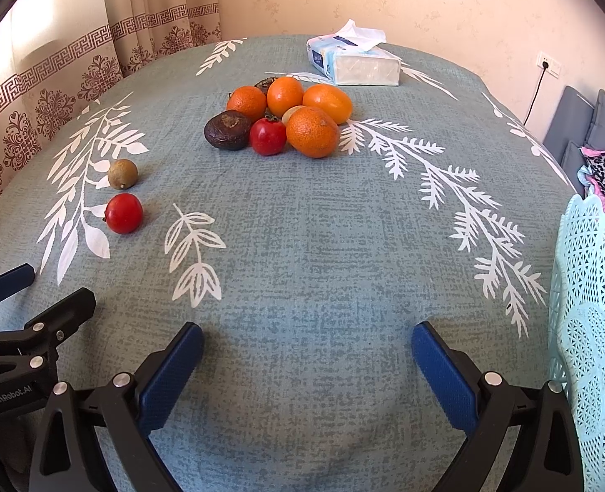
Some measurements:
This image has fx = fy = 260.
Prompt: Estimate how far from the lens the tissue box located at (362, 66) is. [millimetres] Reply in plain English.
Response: In camera coordinates, the tissue box located at (362, 66) has a depth of 250mm.

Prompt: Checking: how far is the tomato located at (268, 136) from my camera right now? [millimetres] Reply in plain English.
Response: Measured from the camera, the tomato located at (268, 136) is 172mm away.

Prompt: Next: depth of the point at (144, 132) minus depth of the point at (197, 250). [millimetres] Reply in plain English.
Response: Compared with the point at (197, 250), the point at (144, 132) is farther from the lens by 89mm.

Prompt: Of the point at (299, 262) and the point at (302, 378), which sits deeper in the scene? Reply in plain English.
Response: For the point at (299, 262) versus the point at (302, 378), the deeper object is the point at (299, 262).

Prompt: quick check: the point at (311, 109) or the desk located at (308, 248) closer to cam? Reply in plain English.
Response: For the point at (311, 109) versus the desk located at (308, 248), closer to the camera is the desk located at (308, 248).

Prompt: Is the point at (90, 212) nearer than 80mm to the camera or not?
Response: no

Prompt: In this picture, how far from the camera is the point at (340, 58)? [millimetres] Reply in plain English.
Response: Relative to the camera, the point at (340, 58) sits at a depth of 239mm.

